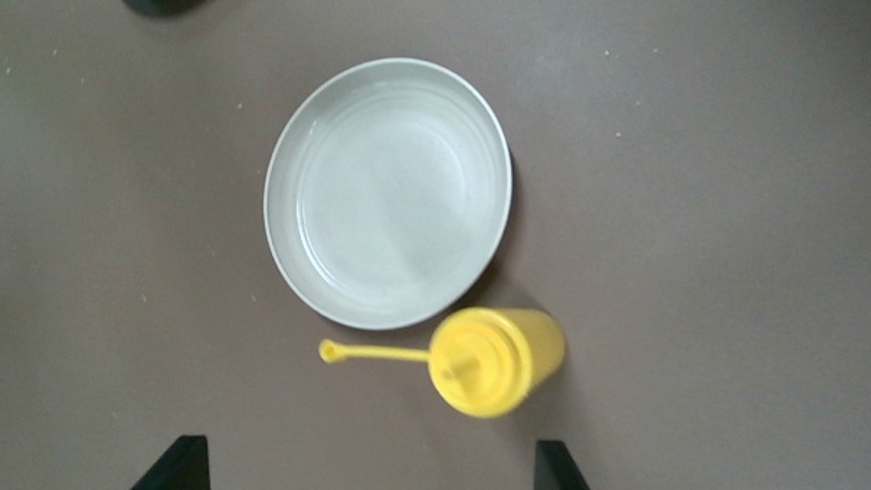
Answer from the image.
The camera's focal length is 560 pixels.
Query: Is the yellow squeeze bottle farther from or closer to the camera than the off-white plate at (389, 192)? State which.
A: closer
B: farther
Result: A: closer
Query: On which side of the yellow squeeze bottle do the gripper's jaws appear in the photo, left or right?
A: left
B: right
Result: A: left
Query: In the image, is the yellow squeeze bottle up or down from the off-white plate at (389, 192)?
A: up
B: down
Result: B: down
